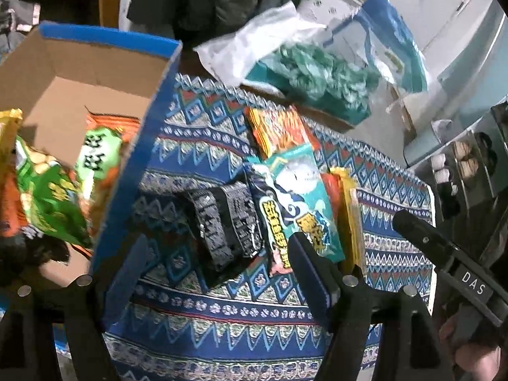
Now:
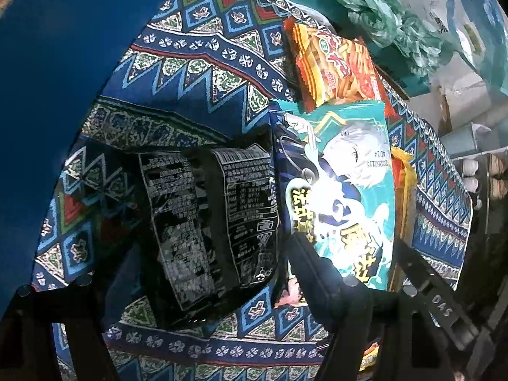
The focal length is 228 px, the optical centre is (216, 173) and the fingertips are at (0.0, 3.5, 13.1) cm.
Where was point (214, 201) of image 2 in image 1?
[224, 209]
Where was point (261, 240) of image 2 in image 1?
[250, 228]
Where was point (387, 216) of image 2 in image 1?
[324, 206]
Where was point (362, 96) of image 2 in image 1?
[295, 144]
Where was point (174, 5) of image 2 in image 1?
[178, 105]
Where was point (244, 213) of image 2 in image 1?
[239, 214]
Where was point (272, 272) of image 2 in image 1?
[260, 246]
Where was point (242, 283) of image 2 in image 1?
[245, 251]
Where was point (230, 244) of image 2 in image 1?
[235, 229]
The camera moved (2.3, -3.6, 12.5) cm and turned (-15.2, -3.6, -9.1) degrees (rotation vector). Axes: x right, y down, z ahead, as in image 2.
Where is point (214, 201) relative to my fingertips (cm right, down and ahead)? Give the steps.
Same point in image 1: (224, 209)
Lens distortion: small
Without the rotation = (224, 209) rotated by (15.2, 3.6, 9.1) degrees = (237, 150)
Disparity in y = 150 − 201 = -51 px
Pixels from centre = 150 − 173 = -23 px
Depth = (focal length × move down − pixels from centre × move ahead) / disparity = (228 × (-3.6) − (-23) × 12.5) / (-51) = (-820.8 − (-287.5)) / (-51) = -533.3 / (-51) = 10.5 cm
Right of the camera = (x − centre x) × depth / focal length = (214 − 216) × 10.5 / 228 = -0.1 cm
Down from the camera = (y − centre y) × depth / focal length = (201 − 173) × 10.5 / 228 = 1.3 cm
Offset = (right, down, depth) − fingertips = (-0.1, 1.3, 10.5) − (0.0, 3.5, 13.1) = (-0.1, -2.2, -2.6) cm
Would closing now pinch that exact spot? no
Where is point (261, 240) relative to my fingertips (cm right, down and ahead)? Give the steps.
Same point in image 1: (250, 228)
Lens distortion: small
Without the rotation = (250, 228) rotated by (15.2, 3.6, 9.1) degrees = (259, 173)
Disparity in y = 173 − 240 = -67 px
Pixels from centre = 173 − 173 = 0 px
Depth = (focal length × move down − pixels from centre × move ahead) / disparity = (228 × (-3.6) − 0 × 12.5) / (-67) = (-820.8 − 0) / (-67) = -820.8 / (-67) = 12.3 cm
Right of the camera ≈ 2.5 cm
Down from the camera ≈ 3.8 cm
Offset = (right, down, depth) − fingertips = (2.5, 3.8, 12.3) − (0.0, 3.5, 13.1) = (2.5, 0.3, -0.8) cm
Would closing now pinch that exact spot? maybe
